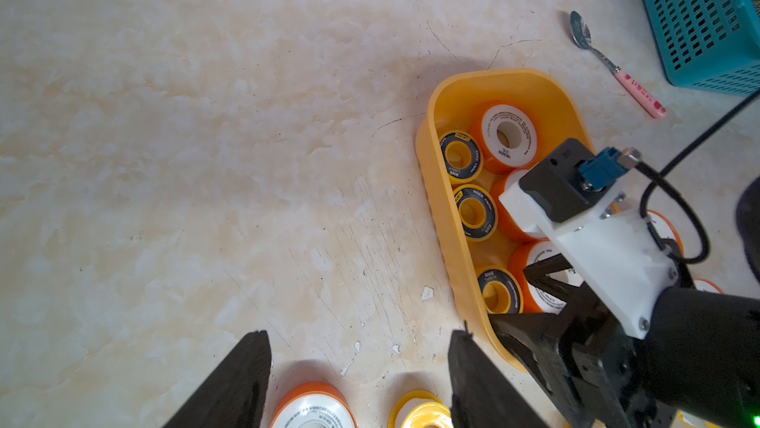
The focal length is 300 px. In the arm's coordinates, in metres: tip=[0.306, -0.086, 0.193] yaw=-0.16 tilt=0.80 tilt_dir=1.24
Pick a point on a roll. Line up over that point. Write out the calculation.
Roll: pixel (503, 133)
Where the gripper would land: (318, 309)
Offset right in the picture ≈ 0.198 m
Offset up in the picture ≈ 0.171 m
Picture right, in the arm's axes = (cos(yaw), sin(yaw)) = (cos(-0.16), sin(-0.16)) = (0.987, -0.159)
Picture up, in the arm's axes = (-sin(yaw), cos(yaw)) = (0.159, 0.987)
Move = offset right · picture right + offset up · picture up = 0.198 · (0.987, -0.159) + 0.171 · (0.159, 0.987) = (0.223, 0.137) m
Goal = tip + move = (0.306, -0.086) + (0.223, 0.137) = (0.529, 0.051) m
Distance to move = √(0.223² + 0.137²) = 0.262 m
Lined up before the move (within 0.02 m)? 0.262 ≥ 0.02, so no
